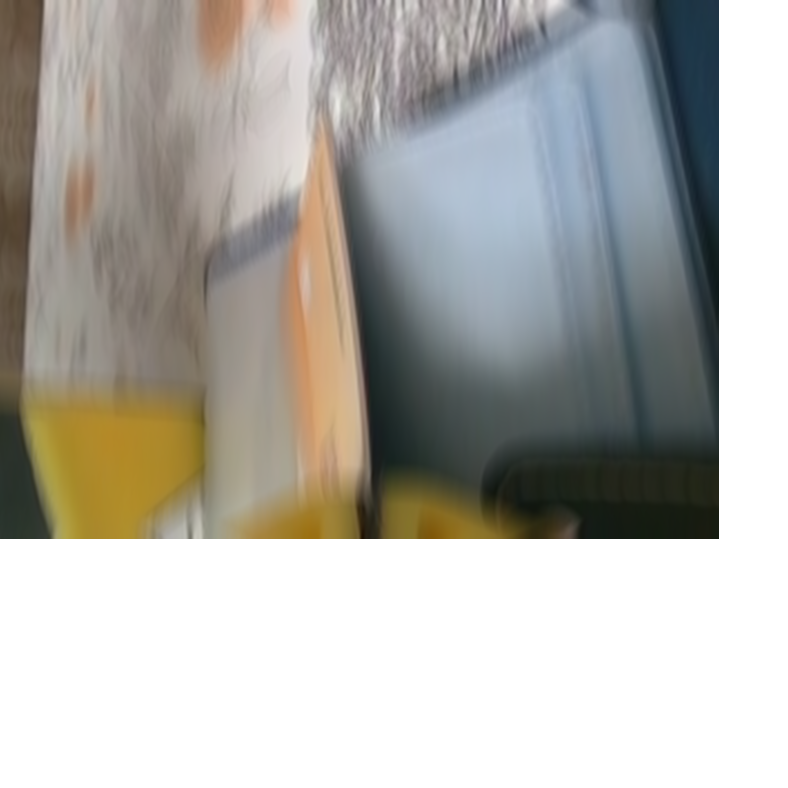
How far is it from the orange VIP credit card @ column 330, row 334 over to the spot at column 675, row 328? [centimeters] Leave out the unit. 5.2
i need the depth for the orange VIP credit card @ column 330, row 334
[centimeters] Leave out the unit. 11.7
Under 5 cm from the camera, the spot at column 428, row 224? No
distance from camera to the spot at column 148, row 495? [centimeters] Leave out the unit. 17.8
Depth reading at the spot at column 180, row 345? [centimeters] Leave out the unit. 23.8
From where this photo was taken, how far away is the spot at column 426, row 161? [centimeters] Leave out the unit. 11.0
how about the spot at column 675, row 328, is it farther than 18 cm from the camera No
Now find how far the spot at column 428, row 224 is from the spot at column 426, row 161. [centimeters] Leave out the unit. 0.8
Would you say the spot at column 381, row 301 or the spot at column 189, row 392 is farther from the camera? spot at column 189, row 392
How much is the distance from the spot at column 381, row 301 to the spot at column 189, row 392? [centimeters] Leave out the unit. 12.2
